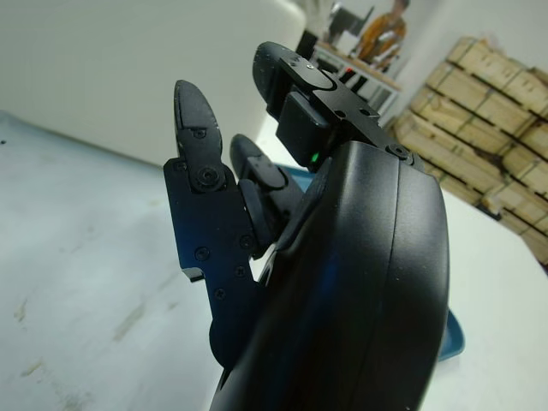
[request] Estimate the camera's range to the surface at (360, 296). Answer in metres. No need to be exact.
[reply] Approx. 0.05 m.
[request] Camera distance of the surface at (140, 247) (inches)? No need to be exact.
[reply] Approx. 7 in.
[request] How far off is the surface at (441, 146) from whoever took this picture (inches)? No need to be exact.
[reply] Approx. 101 in.
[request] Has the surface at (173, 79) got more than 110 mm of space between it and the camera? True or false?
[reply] True.
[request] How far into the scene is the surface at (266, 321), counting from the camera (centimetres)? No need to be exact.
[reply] Approx. 6 cm.
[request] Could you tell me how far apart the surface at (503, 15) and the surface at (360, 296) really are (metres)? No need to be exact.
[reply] Approx. 3.78 m.
